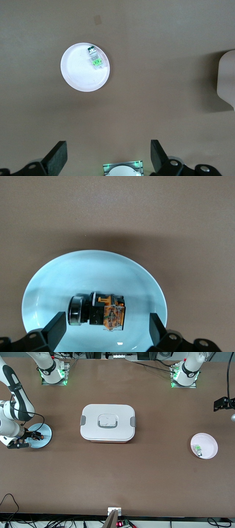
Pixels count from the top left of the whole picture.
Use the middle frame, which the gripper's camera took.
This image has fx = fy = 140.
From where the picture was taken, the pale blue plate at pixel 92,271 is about 7.1 inches away.
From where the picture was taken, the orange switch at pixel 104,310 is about 6.5 inches away.
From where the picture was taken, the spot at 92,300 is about 6.6 inches away.
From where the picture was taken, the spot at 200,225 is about 6.6 inches away.
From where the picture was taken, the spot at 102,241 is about 6.8 inches away.
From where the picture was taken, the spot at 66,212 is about 6.4 inches away.
